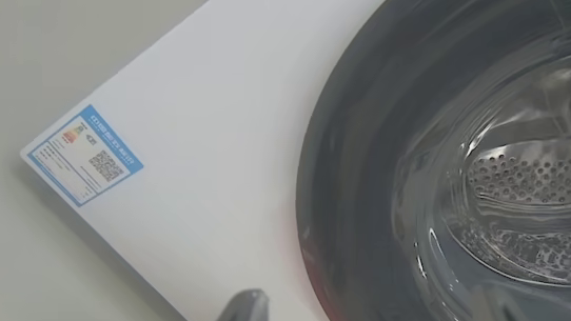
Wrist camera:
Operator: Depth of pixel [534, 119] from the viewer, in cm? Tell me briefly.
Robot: 38.2 cm or so.
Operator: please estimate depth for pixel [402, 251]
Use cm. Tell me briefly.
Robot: Around 42.8 cm.
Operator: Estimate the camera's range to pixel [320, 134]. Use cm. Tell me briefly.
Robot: That's 39.3 cm.
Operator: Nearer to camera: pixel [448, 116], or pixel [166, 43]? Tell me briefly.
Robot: Going with pixel [448, 116].
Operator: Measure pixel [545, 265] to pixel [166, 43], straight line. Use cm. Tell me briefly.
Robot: My estimate is 37.0 cm.
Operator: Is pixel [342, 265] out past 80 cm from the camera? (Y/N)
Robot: N
